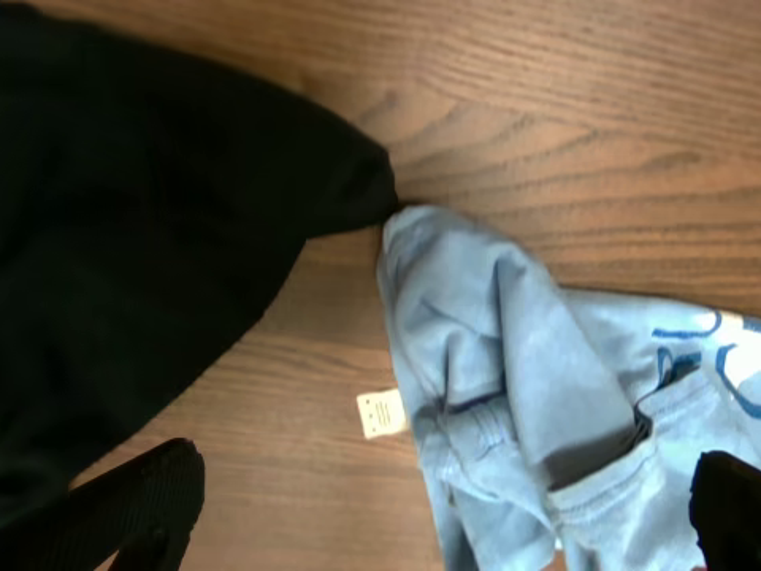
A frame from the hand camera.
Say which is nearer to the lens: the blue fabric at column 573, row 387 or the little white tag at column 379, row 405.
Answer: blue fabric
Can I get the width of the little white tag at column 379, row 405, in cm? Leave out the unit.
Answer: 2.3
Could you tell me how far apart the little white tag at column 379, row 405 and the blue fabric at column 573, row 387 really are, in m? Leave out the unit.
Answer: 0.104
